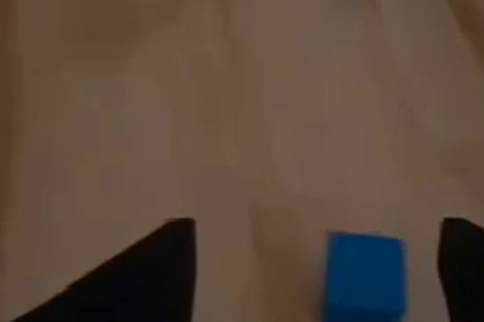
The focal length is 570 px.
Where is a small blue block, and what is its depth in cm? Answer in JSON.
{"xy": [365, 282], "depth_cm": 20.8}
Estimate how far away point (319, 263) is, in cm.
24.6
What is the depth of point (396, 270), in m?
0.211
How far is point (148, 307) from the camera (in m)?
0.076
